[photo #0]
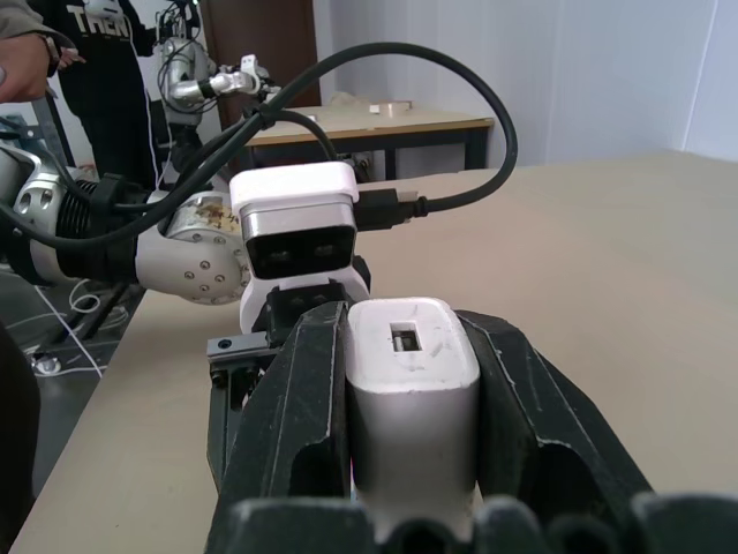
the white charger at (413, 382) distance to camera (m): 0.071
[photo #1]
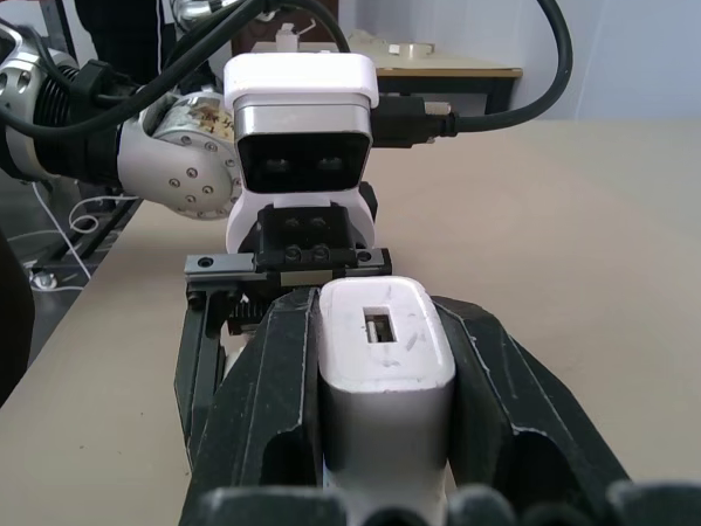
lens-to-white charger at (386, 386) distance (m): 0.069
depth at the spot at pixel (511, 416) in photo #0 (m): 0.063
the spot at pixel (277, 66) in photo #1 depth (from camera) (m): 0.138
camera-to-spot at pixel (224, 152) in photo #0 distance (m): 0.191
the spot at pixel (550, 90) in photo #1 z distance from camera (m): 0.190
